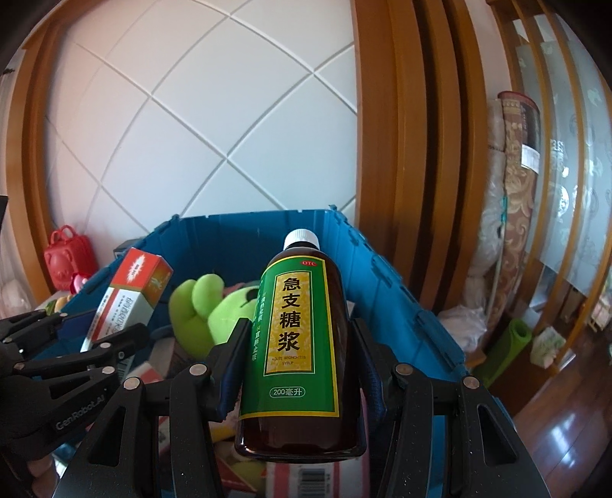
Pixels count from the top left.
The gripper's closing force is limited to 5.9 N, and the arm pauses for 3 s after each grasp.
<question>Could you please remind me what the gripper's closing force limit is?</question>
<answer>The gripper's closing force is limited to 5.9 N.</answer>
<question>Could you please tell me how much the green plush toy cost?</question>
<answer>The photo can't show its price.</answer>
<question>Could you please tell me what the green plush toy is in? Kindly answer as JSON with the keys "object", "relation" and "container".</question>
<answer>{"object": "green plush toy", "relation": "in", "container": "blue crate"}</answer>
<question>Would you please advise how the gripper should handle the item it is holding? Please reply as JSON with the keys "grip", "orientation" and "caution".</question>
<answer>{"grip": "firm but gentle, on both sides of the body", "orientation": "keep upright with the cap on top", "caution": "avoid dropping or squeezing too hard, as it may break or leak"}</answer>
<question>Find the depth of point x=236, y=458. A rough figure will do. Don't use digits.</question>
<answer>One hundred ninety millimetres.</answer>
